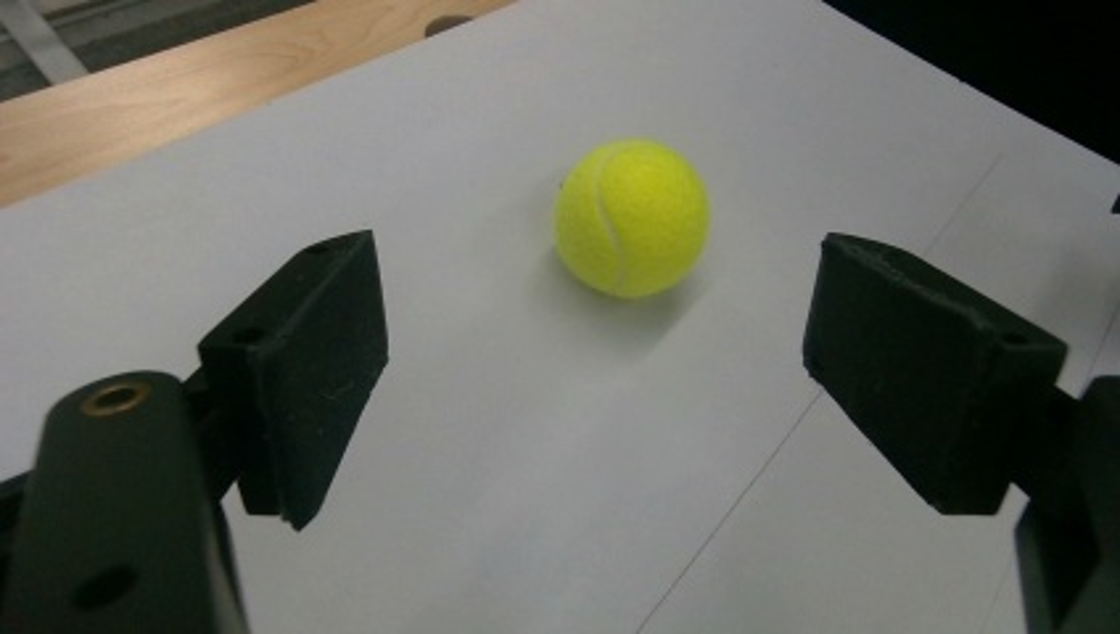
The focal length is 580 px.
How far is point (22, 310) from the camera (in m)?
0.218
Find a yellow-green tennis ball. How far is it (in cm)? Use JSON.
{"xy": [632, 204], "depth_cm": 21.7}
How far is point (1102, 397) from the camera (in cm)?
6.8
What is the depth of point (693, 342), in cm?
25.8
